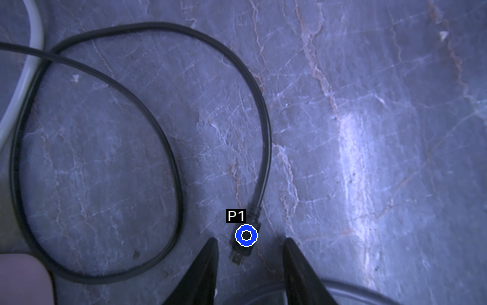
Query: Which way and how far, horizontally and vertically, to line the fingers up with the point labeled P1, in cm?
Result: 0.1 cm left, 0.5 cm up.
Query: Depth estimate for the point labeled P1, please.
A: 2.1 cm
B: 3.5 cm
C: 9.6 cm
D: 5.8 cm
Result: C
